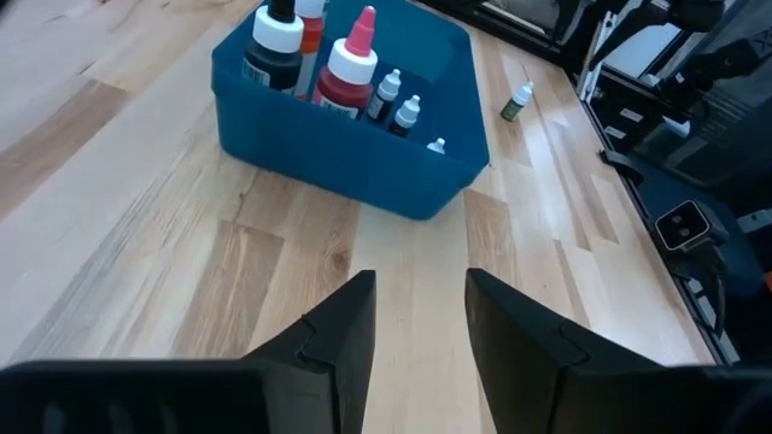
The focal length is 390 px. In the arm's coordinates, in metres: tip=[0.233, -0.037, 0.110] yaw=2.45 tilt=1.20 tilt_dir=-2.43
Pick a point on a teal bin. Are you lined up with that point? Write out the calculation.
Teal bin: at (333, 151)
Going straight down, the gripper lands at: (315, 430)
Offset right in the picture: about -0.023 m, after correcting for the viewing angle (in raw pixels, the point is right of the landing spot)
Offset up in the picture: about 0.155 m
Picture right, in the arm's axes = (cos(yaw), sin(yaw)) = (cos(2.45), sin(2.45)) = (-0.770, 0.638)
Picture up, in the arm's axes = (-sin(yaw), cos(yaw)) = (-0.638, -0.770)
Move = offset right * picture right + offset up * picture up = -0.023 * (-0.770, 0.638) + 0.155 * (-0.638, -0.770) = (-0.081, -0.134) m
Target = tip + move = (0.233, -0.037) + (-0.081, -0.134) = (0.152, -0.171) m
Distance to move = sqrt((-0.081)^2 + (-0.134)^2) = 0.157 m
Lined up (within 0.02 m)? 0.157 >= 0.02, so no
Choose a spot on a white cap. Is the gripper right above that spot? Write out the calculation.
White cap: at (278, 35)
Going straight down, the gripper lands at: (315, 430)
Offset right in the picture: about -0.074 m
Offset up in the picture: about 0.166 m
Picture right, in the arm's axes = (cos(yaw), sin(yaw)) = (cos(2.45), sin(2.45)) = (-0.770, 0.638)
Picture up, in the arm's axes = (-sin(yaw), cos(yaw)) = (-0.638, -0.770)
Move = offset right * picture right + offset up * picture up = -0.074 * (-0.770, 0.638) + 0.166 * (-0.638, -0.770) = (-0.049, -0.175) m
Target = tip + move = (0.233, -0.037) + (-0.049, -0.175) = (0.184, -0.212) m
Distance to move = sqrt((-0.049)^2 + (-0.175)^2) = 0.182 m
Lined up (within 0.02 m)? 0.182 >= 0.02, so no
